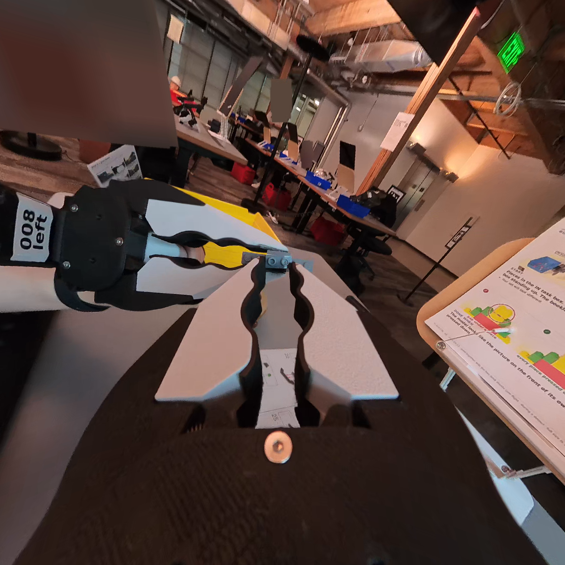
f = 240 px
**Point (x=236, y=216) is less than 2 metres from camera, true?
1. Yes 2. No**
1.

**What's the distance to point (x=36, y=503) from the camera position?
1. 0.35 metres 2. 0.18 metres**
2.

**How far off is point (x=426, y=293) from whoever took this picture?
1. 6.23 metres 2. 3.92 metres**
2.

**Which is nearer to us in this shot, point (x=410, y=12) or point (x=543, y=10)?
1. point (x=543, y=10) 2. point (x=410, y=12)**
2.

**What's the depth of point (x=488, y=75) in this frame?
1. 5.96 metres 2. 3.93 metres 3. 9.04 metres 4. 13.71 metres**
2.

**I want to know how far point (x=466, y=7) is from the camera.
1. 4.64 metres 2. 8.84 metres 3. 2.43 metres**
3.

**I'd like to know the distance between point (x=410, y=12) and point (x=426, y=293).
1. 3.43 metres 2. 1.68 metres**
1.

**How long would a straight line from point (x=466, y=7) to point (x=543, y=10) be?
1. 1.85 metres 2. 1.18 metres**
2.

